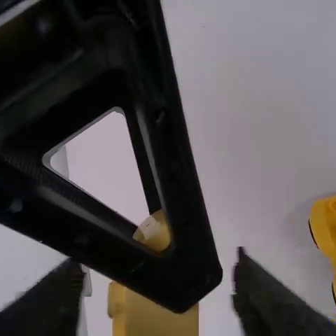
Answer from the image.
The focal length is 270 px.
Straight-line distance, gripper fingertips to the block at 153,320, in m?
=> ~0.016 meters
